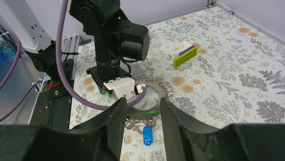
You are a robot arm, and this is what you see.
1. How far does the TCP still need to travel forward to reach the level of the blue key at pixel (147, 133)?
42 millimetres
2. How far does the hand have to reach forward to get level with the bare silver key at pixel (132, 125)?
69 millimetres
3. How far does the hand have to reach forward to get level with the yellow-green stick at pixel (185, 56)?
285 millimetres
